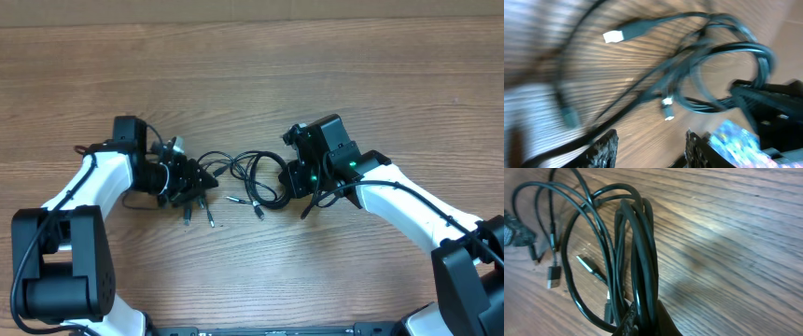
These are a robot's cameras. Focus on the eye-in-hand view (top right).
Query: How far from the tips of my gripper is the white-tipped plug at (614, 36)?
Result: 7.5 centimetres
